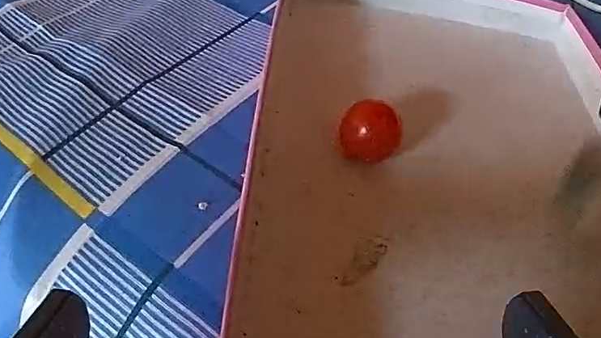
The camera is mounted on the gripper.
Tell me how wide the small red tomato located at (368,128) is. Tell me briefly.
roughly 0.026 m
How far into the scene is the small red tomato located at (368,128), counting from the camera? Answer in a sentence.
It's about 0.197 m away.
